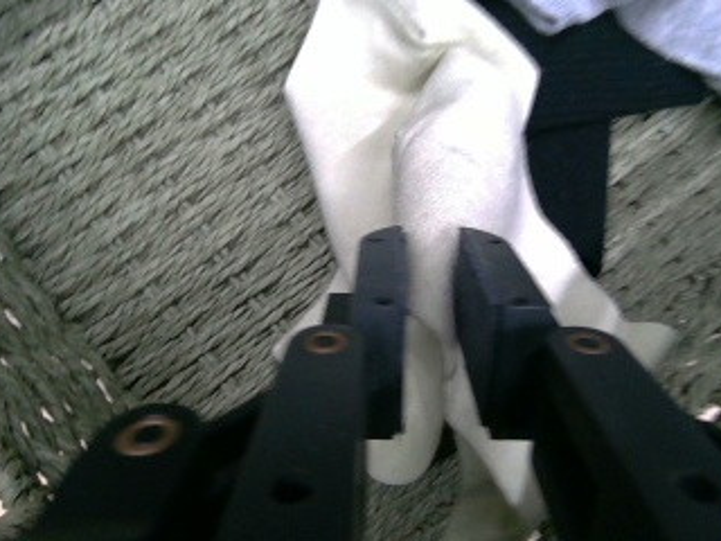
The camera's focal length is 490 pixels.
Would you say point (x=499, y=312) or point (x=84, y=167) is farther from the camera?
Answer: Point (x=84, y=167)
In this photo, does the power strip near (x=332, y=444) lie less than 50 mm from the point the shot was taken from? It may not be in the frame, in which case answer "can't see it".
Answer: can't see it
Check whether point (x=476, y=75) lies at a greater depth than point (x=75, y=71).
Answer: No
Locate the black cloth with one point. It may not be in the frame, in which case answer "can't see it".
Answer: (x=575, y=170)
